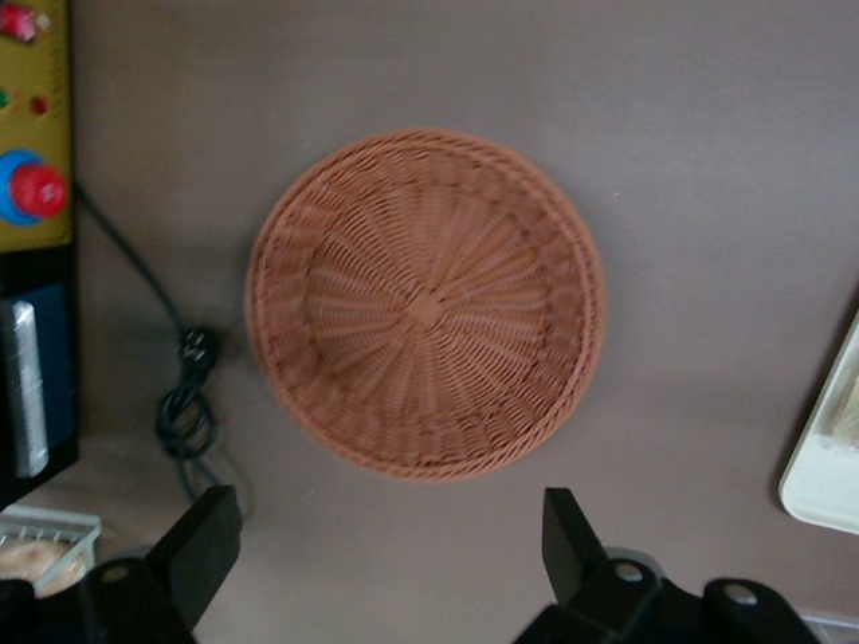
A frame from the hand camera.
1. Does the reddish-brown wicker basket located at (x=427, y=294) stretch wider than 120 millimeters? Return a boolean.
true
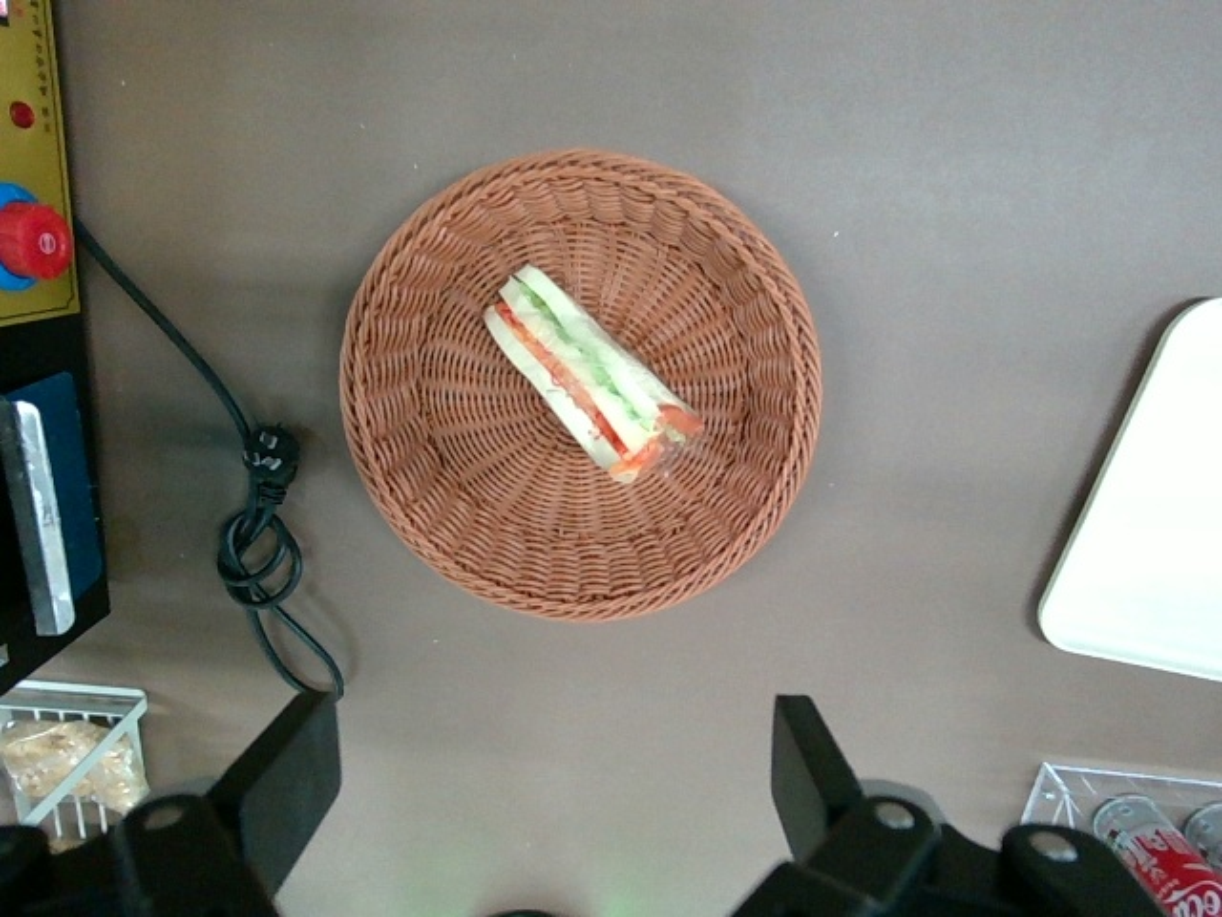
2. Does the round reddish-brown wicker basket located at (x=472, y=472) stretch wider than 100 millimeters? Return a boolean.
true
